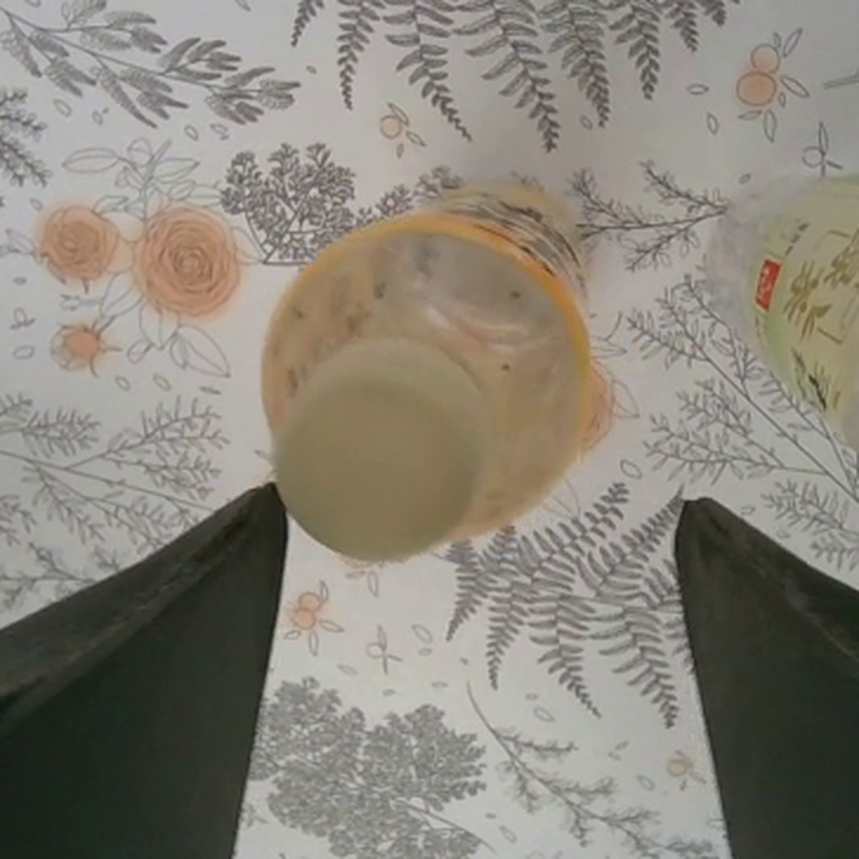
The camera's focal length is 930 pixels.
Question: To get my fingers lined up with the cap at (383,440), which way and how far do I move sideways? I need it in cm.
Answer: 1.4 cm to the left

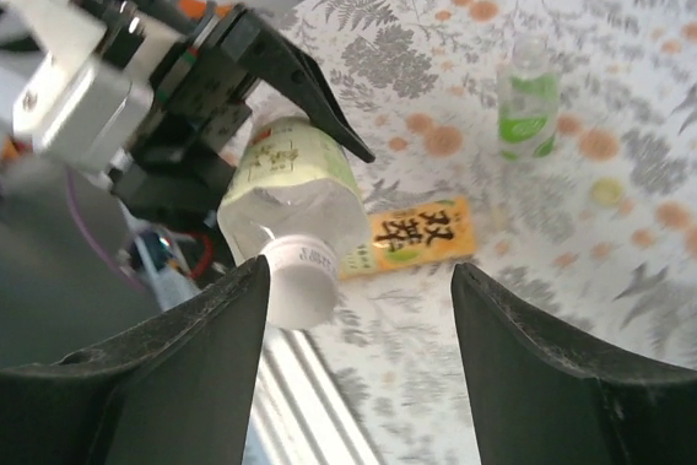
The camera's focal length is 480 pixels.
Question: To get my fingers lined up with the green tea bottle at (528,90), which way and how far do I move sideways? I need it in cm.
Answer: 15.0 cm to the right

